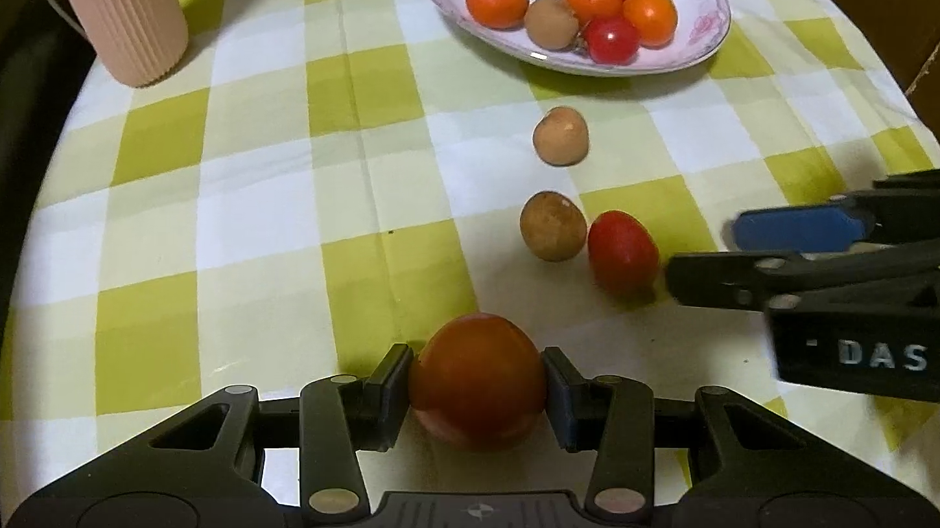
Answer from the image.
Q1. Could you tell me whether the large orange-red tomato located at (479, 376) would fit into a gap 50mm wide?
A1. Yep

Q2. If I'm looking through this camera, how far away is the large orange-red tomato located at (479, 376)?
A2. 12.3cm

